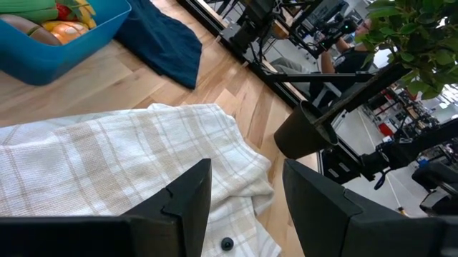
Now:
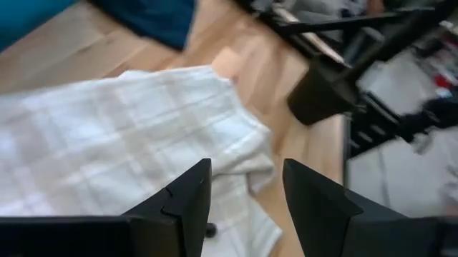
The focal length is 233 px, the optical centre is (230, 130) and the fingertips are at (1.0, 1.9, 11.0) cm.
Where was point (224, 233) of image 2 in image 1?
[238, 247]
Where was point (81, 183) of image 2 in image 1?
[133, 194]
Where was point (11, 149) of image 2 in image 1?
[79, 162]
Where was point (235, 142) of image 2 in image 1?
[241, 169]
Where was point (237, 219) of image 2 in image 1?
[248, 234]
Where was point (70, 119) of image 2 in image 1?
[121, 141]
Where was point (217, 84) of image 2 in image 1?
[225, 120]
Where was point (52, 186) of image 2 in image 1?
[111, 196]
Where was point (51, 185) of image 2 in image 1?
[110, 195]
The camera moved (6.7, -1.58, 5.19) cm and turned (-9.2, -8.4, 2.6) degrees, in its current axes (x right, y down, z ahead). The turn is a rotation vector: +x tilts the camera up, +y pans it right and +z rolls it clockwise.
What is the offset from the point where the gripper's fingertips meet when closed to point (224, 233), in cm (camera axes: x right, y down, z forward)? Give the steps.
In image 1: (238, 247)
Lens distortion: small
With the camera's turn undone = (238, 247) rotated by (9.2, 8.4, -2.6) degrees = (275, 204)
Shift in x = 275 - 224 = 51 px
Pixels from centre = 275 - 230 = 45 px
Depth = (focal length * move right - pixels from centre * move ahead) / shift = (233 * 6.7 - 45 * 5.19) / 51 = (1561.1 - 233.55) / 51 = 1327.55 / 51 = 26.0 cm
Right of the camera ~ -0.7 cm
Down from the camera ~ 11.7 cm
From the fingertips = (right, down, depth) - fingertips = (-0.7, 11.7, 26.0) - (1.0, 1.9, 11.0) = (-1.7, 9.8, 15.0) cm
Is that point where the fingertips would close? no
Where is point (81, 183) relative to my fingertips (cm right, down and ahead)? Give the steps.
In image 1: (133, 194)
Lens distortion: small
With the camera's turn undone = (133, 194) rotated by (9.2, 8.4, -2.6) degrees = (175, 156)
Shift in x = 175 - 81 = 94 px
Pixels from centre = 175 - 230 = -55 px
Depth = (focal length * move right - pixels from centre * move ahead) / shift = (233 * 6.7 - (-55) * 5.19) / 94 = (1561.1 - (-285.45)) / 94 = 1846.55 / 94 = 19.6 cm
Right of the camera ~ -12.7 cm
Down from the camera ~ 4.5 cm
From the fingertips = (right, down, depth) - fingertips = (-12.7, 4.5, 19.6) - (1.0, 1.9, 11.0) = (-13.7, 2.6, 8.6) cm
Is that point where the fingertips would close? no
